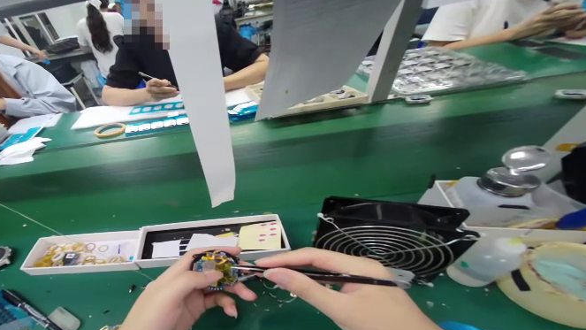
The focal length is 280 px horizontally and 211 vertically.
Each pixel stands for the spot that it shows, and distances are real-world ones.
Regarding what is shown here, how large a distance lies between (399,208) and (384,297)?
0.121 meters

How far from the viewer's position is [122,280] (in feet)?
0.971

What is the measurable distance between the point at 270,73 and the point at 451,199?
30.7 cm

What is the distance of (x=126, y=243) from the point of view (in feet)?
1.167

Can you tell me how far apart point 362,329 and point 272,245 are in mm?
170

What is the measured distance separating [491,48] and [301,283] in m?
1.262

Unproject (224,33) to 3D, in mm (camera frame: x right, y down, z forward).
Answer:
(-217, -528, 909)

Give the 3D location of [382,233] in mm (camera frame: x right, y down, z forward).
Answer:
(79, 87, 294)

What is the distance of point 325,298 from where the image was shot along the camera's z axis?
0.210 meters

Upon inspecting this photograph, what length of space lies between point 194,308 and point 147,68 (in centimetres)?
101.8

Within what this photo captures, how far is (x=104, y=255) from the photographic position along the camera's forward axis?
1.075 ft

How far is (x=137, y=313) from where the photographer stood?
0.179 meters

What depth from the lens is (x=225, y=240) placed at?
375 millimetres

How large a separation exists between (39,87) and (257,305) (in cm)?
120.4

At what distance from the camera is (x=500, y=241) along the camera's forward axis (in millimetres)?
321

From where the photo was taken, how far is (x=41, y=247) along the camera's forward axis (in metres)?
0.313

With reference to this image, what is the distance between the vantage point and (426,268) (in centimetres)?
32.2

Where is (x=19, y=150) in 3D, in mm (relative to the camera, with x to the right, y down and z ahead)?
(-734, -73, 580)
